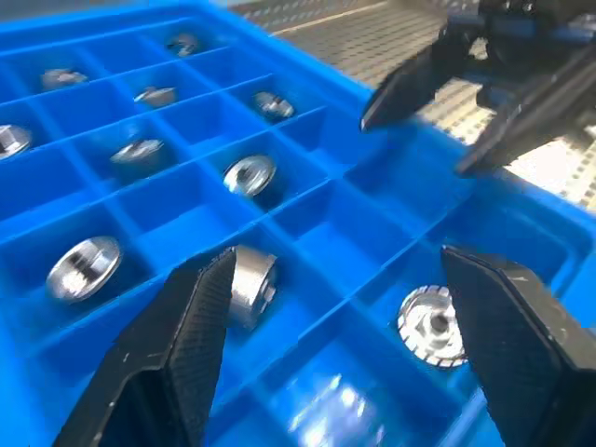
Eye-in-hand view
How far into the scene is the spot at pixel x=287, y=154, counting from the camera in millimeters?
Answer:
228 millimeters
How far is the spot at pixel x=331, y=284 away from the spot at pixel x=198, y=175 in millimeters?
Answer:
103 millimeters
Give me the depth of the spot at pixel x=553, y=220. I need it in millimeters.
Answer:
184 millimeters
What is the direct line distance between the spot at pixel x=553, y=220 and the spot at pixel x=496, y=310 in millimeters?
Answer:
142 millimeters
checking depth order, the spot at pixel x=331, y=284 or the spot at pixel x=288, y=96 nearer the camera?
Answer:
the spot at pixel x=331, y=284
nearer the camera? the spot at pixel x=496, y=310 or the spot at pixel x=546, y=245
Answer:
the spot at pixel x=496, y=310
I want to know how far the spot at pixel x=198, y=175 is from the camera. I need it in millimeters.
Answer:
212 millimeters
How far does the spot at pixel x=287, y=154 sit from the spot at pixel x=546, y=245 in millimeters?
Answer:
152 millimeters
